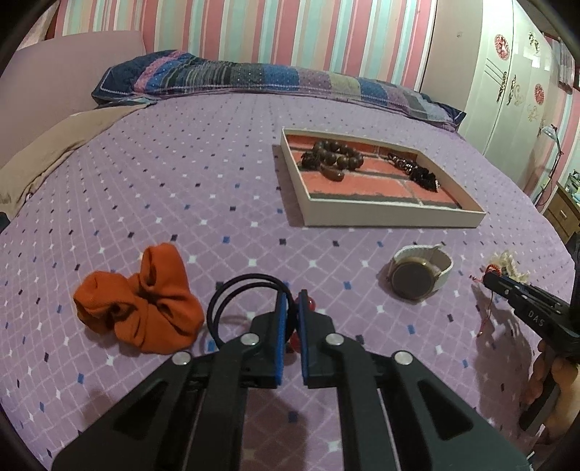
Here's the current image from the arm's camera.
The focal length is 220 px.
Operator: How far off is point (180,215) from whoever took this picture in cm? Digits only.
Robot: 22.3
Operator: I want to know how far point (180,215) is from point (279,101). Give it in cm. Digits only.
Robot: 71.9
Operator: What is the depth value of point (365,290) in cm? Digits only.
Robot: 18.5
Operator: Of point (392,309) and point (149,106), is the latter farther from the camera? (yes/no)
Robot: Yes.
